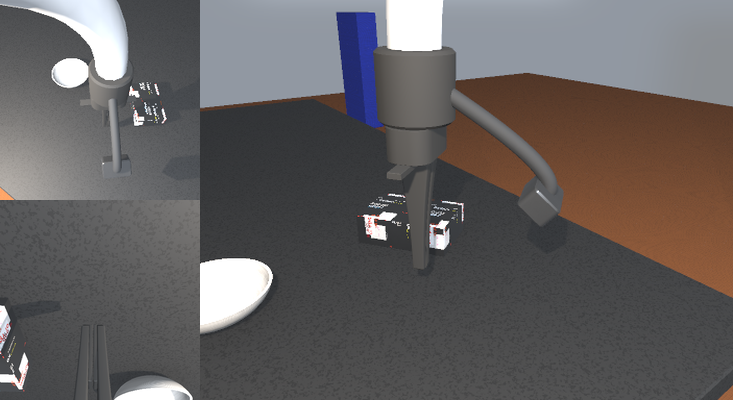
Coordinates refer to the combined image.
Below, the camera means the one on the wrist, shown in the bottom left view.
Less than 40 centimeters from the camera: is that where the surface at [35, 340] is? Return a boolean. True
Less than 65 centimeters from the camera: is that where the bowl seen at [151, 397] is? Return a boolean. True
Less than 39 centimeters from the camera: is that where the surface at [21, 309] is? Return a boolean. True
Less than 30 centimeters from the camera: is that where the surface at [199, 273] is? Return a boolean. True
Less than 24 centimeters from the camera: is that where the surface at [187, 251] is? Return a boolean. True
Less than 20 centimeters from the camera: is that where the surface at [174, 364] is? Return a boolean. False
